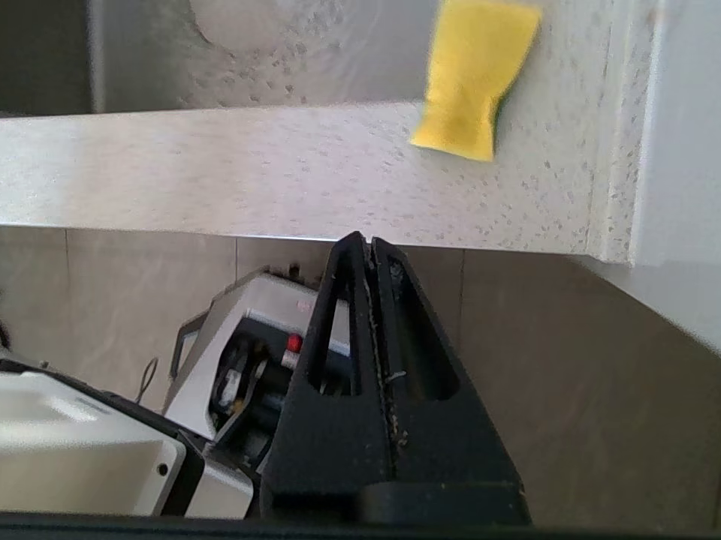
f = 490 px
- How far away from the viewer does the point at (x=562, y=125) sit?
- About 32 centimeters.
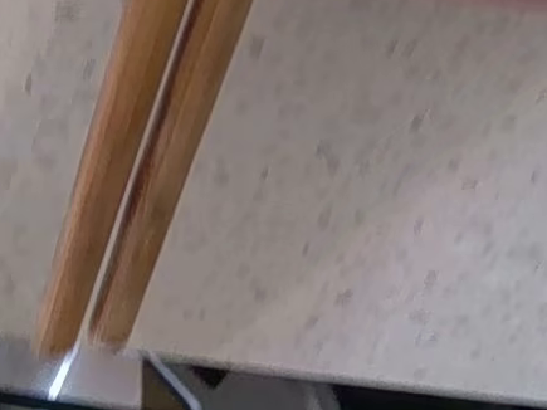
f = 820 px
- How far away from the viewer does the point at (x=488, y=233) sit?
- About 21 centimeters.
